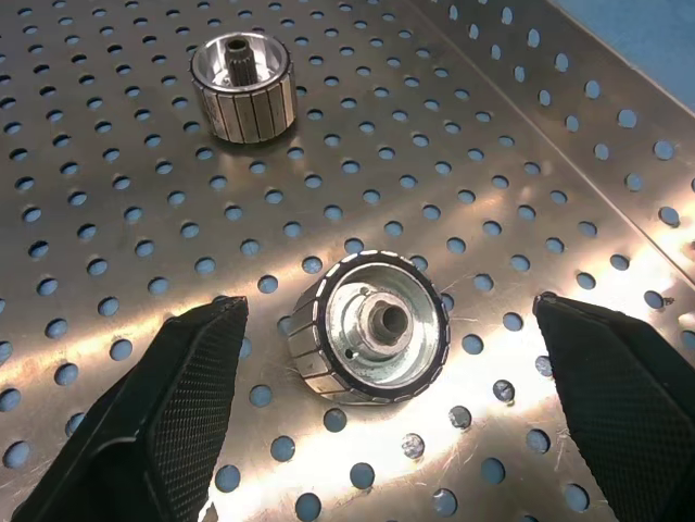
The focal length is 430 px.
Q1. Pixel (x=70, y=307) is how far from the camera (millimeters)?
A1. approximately 147 mm

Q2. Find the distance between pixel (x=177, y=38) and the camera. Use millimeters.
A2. approximately 218 mm

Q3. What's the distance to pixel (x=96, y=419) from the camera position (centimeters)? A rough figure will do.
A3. approximately 6 cm

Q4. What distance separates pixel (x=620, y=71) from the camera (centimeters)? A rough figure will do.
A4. approximately 18 cm

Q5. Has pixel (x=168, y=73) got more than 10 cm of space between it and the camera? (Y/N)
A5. Y

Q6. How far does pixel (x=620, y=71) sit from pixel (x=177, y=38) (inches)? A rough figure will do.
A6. approximately 8 in

